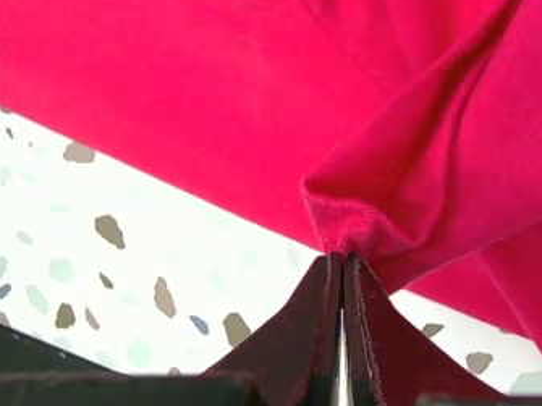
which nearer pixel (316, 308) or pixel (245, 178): pixel (316, 308)
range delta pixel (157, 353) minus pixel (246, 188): 6.8 cm
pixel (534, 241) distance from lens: 19.1 cm
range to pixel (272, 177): 24.3 cm
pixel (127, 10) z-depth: 25.3 cm
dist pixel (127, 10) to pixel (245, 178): 8.0 cm
